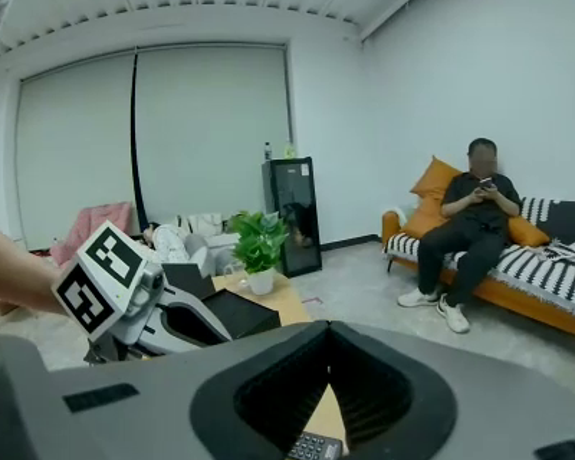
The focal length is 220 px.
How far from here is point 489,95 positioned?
1020mm

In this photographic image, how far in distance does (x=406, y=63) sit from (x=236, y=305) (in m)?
2.621

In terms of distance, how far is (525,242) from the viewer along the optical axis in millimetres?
833

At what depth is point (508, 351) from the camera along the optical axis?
2.100ft

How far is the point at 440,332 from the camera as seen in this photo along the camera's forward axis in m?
0.942

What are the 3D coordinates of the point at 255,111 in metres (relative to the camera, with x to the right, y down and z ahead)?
(-0.400, -1.325, 2.277)

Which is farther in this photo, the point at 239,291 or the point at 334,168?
the point at 334,168

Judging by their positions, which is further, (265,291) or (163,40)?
(163,40)

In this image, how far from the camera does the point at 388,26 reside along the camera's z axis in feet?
5.714

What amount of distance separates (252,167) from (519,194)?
97.72 inches

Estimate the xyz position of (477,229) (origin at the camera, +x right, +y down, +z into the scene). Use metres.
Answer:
(1.078, 0.013, 0.956)

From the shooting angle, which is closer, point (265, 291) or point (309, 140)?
point (265, 291)

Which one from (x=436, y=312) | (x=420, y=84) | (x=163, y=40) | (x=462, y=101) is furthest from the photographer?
(x=163, y=40)

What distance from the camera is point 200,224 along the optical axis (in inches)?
88.81

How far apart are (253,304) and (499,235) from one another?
1258 millimetres

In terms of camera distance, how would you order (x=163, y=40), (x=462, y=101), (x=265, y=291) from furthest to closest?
(x=163, y=40) > (x=462, y=101) > (x=265, y=291)

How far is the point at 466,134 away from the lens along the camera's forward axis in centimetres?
131.1

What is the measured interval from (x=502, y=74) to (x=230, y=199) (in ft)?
8.962

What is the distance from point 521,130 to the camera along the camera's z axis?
0.874 metres

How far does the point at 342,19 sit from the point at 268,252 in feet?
10.064

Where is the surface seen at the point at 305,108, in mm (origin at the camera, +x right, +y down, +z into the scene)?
(165, -1349, 2207)

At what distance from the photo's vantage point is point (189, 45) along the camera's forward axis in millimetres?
1957

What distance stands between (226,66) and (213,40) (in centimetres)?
38.3
